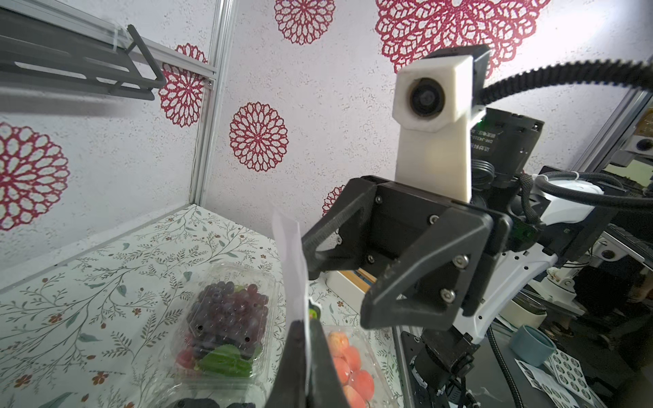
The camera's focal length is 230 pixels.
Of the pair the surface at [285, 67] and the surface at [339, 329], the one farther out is the surface at [285, 67].
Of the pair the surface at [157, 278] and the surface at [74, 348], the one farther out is the surface at [157, 278].
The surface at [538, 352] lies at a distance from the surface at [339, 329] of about 59.9 cm.
